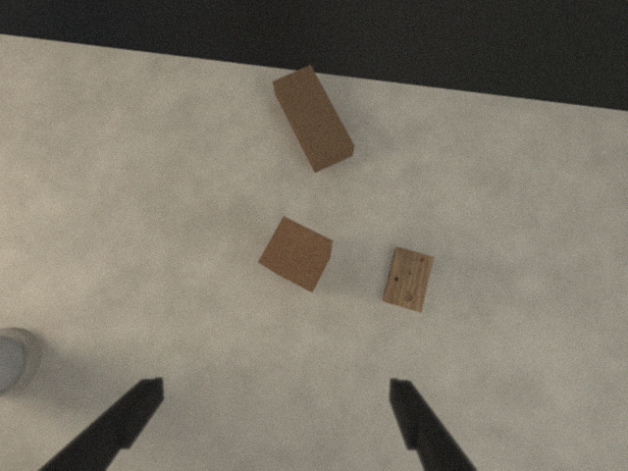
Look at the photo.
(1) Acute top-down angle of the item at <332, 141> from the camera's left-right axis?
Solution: 65°
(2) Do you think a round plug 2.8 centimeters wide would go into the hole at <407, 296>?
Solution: no
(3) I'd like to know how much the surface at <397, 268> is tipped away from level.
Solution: 1°
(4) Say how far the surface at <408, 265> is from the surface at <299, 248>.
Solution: 19.4 centimeters
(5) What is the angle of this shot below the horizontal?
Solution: 78°
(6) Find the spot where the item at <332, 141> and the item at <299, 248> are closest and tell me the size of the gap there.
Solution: 10.8 centimeters
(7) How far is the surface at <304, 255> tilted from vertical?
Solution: 90°
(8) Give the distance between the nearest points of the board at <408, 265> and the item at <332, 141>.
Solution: 15.5 centimeters
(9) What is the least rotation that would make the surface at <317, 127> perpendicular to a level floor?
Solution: 90°
